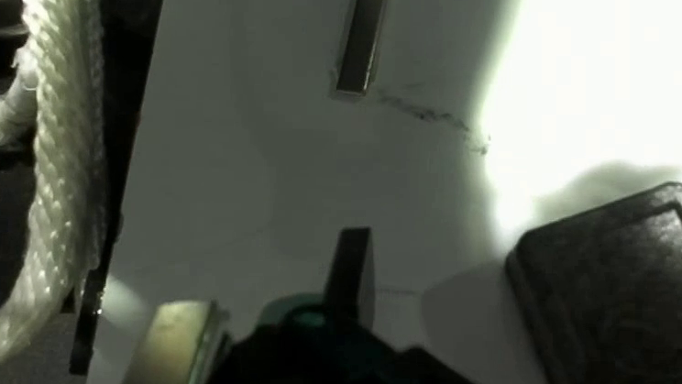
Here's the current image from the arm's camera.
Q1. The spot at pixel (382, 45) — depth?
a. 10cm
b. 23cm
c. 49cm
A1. b

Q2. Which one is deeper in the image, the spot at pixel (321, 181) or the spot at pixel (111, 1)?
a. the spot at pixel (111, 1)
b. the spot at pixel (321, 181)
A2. a

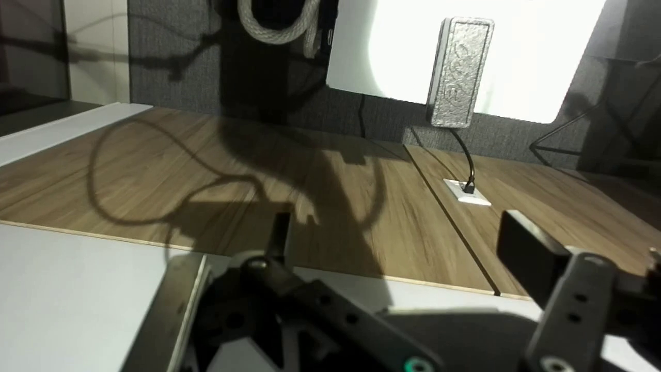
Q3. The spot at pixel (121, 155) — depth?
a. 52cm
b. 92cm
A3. b

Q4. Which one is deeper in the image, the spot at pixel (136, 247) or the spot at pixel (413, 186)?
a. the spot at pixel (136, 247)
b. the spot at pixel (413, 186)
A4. b

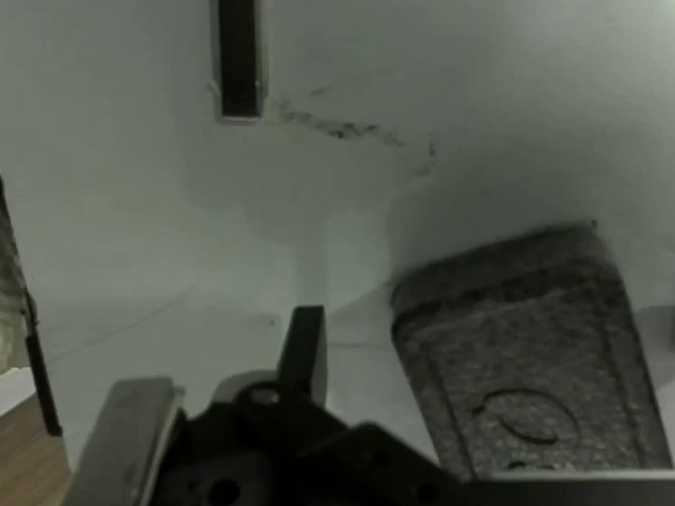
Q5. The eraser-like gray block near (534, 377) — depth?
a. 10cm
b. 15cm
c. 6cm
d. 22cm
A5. b

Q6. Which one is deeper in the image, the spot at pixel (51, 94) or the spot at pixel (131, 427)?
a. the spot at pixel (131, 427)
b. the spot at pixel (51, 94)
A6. b

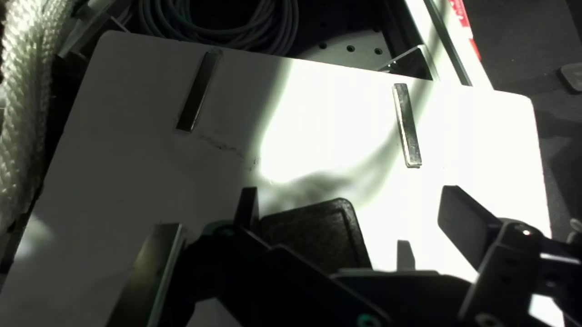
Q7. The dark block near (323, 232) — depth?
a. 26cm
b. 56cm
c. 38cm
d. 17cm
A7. d

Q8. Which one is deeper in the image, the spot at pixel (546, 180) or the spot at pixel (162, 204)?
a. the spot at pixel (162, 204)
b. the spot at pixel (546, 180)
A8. b

